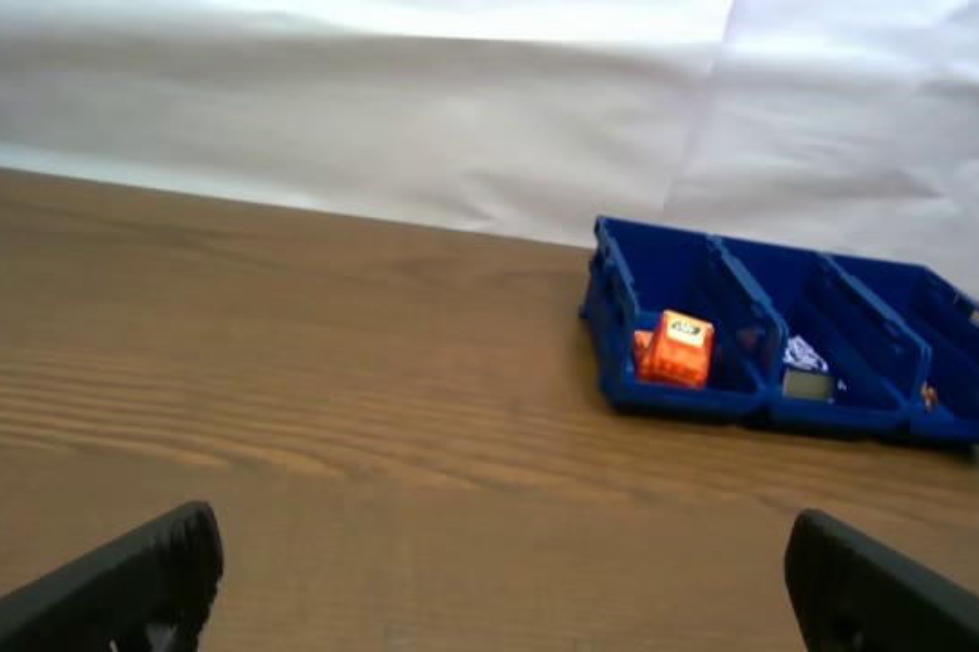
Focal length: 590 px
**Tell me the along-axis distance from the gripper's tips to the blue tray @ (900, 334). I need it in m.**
0.296 m

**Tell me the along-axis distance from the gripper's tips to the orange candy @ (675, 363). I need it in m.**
0.270 m

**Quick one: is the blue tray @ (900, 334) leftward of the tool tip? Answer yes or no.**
no

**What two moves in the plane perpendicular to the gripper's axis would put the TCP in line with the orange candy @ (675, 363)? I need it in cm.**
right 10.3 cm, down 11.9 cm

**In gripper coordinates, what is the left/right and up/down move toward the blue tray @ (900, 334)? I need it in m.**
right 0.257 m, down 0.106 m

